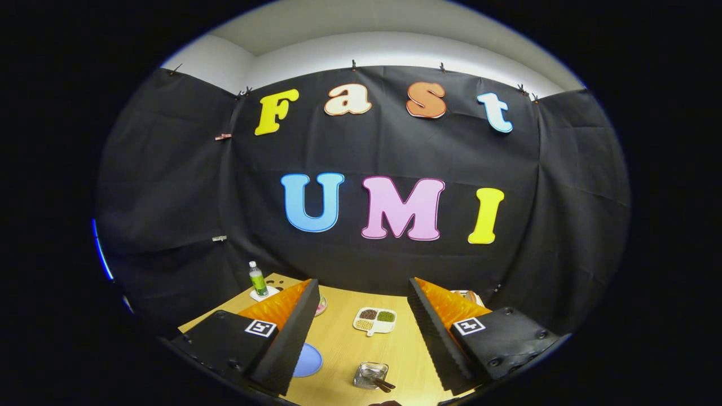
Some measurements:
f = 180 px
[INFO] sensor-to-white divided dish distance: 22.8 in.
[INFO] range to the green bottle: 26.0 in.
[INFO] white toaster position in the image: Not in this picture.
